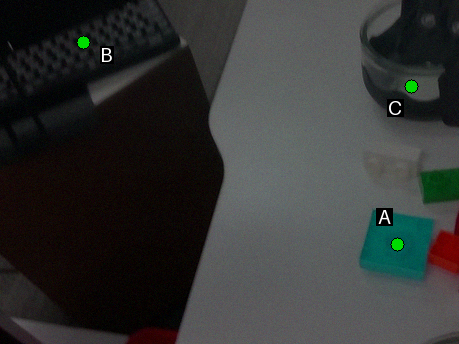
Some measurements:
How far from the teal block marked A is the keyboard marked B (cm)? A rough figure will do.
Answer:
60 cm.
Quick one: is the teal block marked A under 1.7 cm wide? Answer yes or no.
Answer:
No.
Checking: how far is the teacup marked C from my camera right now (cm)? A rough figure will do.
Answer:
31 cm.
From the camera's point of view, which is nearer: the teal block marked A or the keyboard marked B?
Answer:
The teal block.
